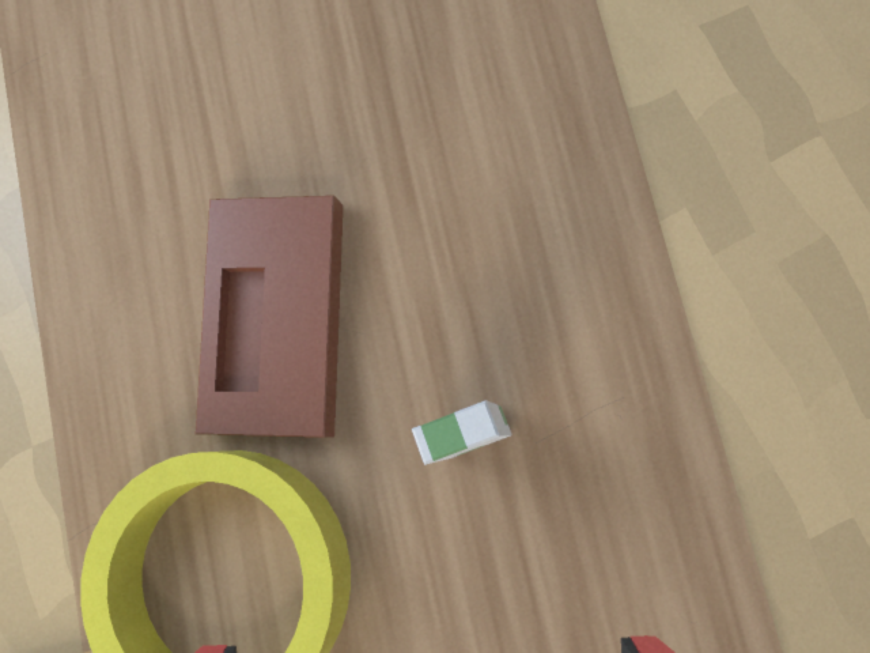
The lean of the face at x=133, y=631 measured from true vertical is 0 deg.
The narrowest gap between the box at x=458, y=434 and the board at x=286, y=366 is 4 centimeters.
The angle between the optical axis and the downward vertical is 12 deg.
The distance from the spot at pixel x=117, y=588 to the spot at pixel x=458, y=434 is 15 centimeters.
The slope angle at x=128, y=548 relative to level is 90 deg.
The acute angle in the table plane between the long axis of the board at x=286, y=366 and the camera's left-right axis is 89 deg.
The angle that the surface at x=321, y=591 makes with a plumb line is 90 deg.
